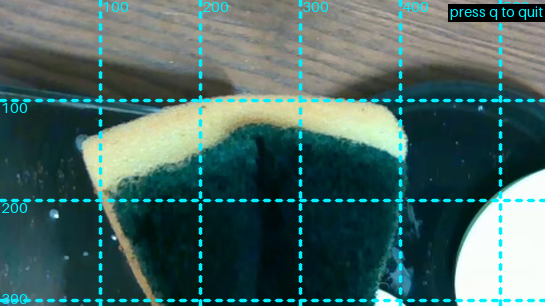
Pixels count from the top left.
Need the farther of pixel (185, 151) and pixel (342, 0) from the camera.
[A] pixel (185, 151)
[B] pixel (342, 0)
B

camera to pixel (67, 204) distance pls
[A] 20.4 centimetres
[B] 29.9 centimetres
B

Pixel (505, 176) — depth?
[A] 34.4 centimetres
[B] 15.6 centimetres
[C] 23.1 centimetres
A

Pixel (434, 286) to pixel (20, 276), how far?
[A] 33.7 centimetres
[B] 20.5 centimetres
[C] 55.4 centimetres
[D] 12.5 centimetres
A

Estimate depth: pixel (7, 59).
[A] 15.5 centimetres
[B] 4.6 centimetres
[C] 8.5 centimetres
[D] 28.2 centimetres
D

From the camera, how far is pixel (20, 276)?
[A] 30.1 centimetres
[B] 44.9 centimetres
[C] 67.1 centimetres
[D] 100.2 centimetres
A

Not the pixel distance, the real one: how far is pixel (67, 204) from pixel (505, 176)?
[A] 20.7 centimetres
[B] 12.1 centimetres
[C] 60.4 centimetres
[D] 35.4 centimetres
D

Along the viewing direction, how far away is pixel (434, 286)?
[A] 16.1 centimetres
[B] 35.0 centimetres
B

